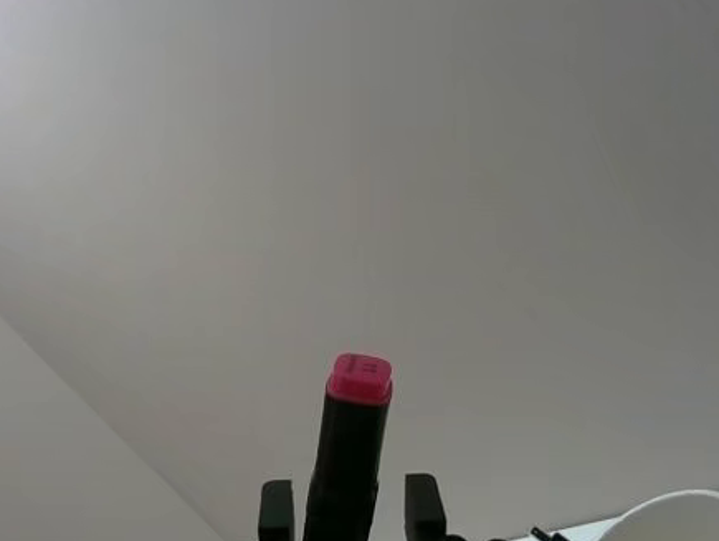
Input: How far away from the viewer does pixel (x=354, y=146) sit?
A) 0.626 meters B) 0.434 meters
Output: B) 0.434 meters
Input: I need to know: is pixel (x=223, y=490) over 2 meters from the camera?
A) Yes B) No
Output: B) No
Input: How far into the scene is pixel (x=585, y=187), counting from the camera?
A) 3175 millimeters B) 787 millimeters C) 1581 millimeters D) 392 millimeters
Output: D) 392 millimeters
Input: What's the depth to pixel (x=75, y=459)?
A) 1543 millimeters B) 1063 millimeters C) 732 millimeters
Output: C) 732 millimeters
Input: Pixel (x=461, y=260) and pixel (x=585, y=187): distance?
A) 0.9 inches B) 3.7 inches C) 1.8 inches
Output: B) 3.7 inches
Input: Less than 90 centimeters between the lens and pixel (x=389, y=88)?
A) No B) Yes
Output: B) Yes
